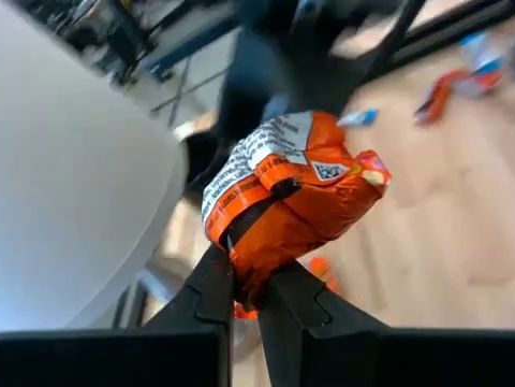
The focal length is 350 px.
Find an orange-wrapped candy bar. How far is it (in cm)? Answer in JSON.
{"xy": [290, 192], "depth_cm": 9.0}
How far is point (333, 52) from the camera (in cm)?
15.7
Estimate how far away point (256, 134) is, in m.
0.10
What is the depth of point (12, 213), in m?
0.22
